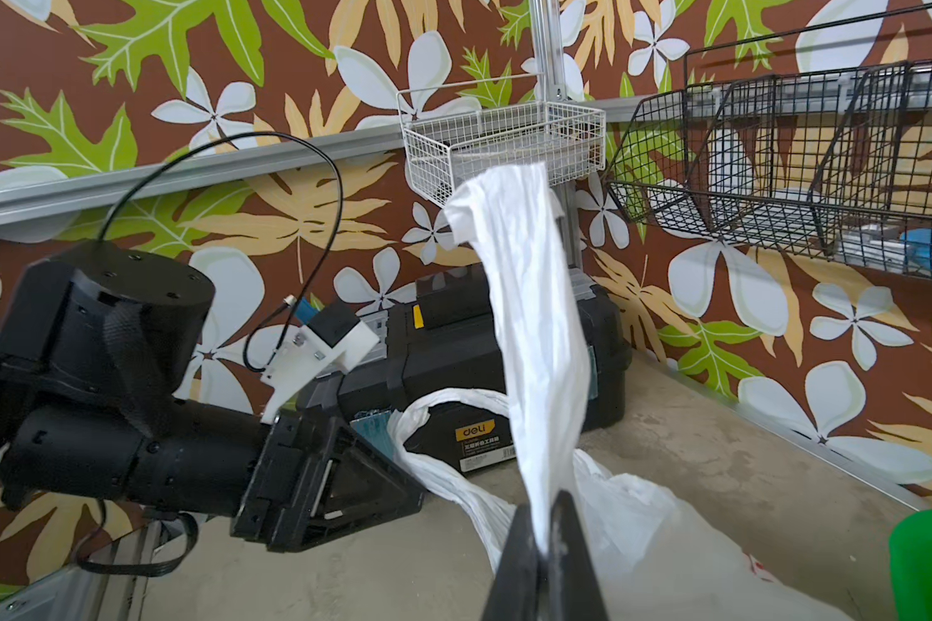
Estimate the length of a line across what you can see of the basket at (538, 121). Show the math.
Physical size ≈ 29.0 cm
Edge pixels: (406, 159), (603, 144)
Apparent size = sqrt((603 - 406)^2 + (159 - 144)^2) = 198 px
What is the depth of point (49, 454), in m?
0.21
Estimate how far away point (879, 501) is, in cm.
45.1
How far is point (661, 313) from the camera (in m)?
0.72
